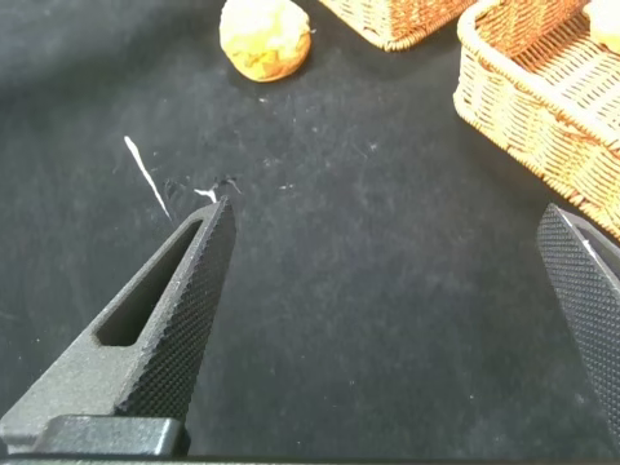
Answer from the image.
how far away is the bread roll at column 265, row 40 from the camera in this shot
13.7 inches from the camera.
